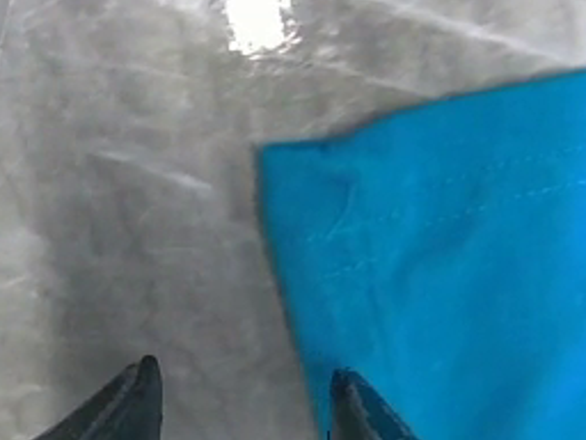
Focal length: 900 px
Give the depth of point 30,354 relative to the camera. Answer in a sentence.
Point 30,354 is at a depth of 15 cm.
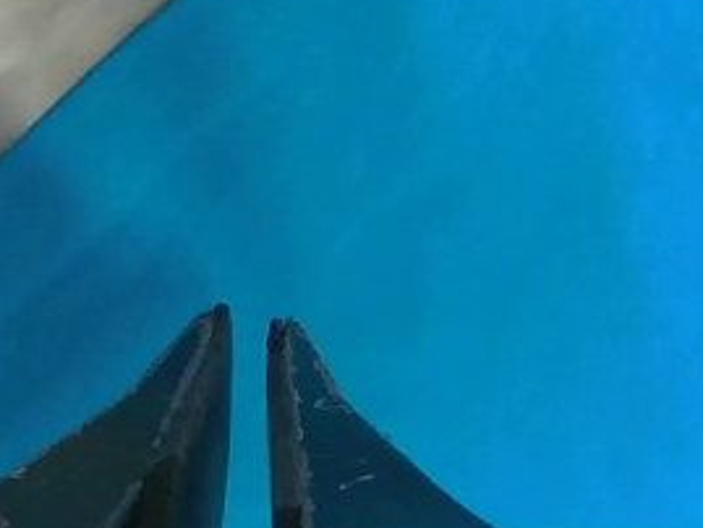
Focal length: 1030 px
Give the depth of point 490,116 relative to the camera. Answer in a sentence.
Point 490,116 is at a depth of 20 cm.
